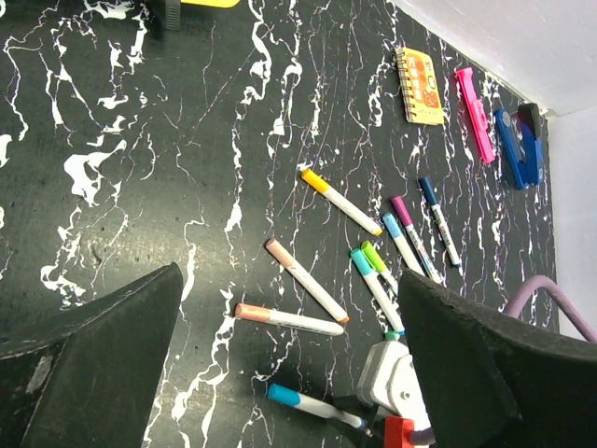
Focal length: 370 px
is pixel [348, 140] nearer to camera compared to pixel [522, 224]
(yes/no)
Yes
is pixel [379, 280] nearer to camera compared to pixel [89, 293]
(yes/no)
No
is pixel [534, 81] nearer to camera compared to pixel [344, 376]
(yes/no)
No
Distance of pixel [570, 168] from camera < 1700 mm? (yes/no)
Yes
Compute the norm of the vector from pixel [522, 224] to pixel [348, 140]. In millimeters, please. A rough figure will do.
443
